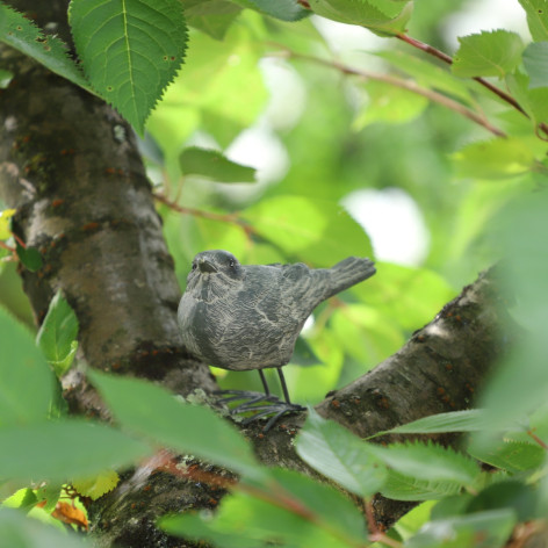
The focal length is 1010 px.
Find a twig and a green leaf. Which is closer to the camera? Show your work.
Twig: at (404, 86), depth ≈ 93.8 cm
Green leaf: at (174, 422), depth ≈ 40.9 cm
Comparison: 40.9 < 93.8
Closer to the camera: green leaf
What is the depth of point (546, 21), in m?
0.600
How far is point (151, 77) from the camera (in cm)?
63.3
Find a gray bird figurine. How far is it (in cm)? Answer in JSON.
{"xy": [257, 315], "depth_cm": 68.7}
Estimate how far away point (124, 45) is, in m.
0.636
